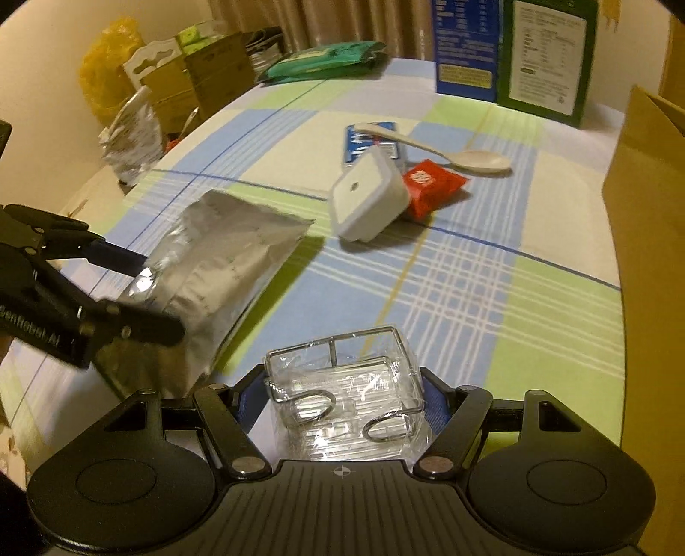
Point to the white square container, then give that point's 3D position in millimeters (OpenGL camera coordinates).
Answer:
[367,198], at (20, 67, -216)

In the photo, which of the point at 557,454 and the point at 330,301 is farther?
the point at 330,301

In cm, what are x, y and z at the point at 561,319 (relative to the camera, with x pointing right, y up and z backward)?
(15.0, -1.6, -17.9)

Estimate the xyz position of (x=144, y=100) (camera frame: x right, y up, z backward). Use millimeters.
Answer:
(-665, 669, -798)

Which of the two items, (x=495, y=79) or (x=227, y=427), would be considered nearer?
(x=227, y=427)

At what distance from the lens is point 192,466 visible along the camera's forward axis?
53mm

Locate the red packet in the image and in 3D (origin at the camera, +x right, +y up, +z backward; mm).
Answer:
(433, 185), at (76, 88, -240)

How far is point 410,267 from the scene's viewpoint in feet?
0.733

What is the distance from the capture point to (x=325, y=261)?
0.239 metres

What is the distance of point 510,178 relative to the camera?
0.263m

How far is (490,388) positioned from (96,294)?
0.364m

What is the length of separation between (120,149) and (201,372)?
109.7 centimetres

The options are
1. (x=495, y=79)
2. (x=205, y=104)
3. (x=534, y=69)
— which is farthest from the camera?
(x=205, y=104)

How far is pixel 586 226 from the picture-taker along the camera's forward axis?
0.217 m

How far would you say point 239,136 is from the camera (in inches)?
15.63

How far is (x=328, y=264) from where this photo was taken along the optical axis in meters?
0.237

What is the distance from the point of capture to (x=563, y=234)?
21.7cm

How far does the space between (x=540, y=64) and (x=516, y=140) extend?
0.129 meters

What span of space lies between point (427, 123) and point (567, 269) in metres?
0.242
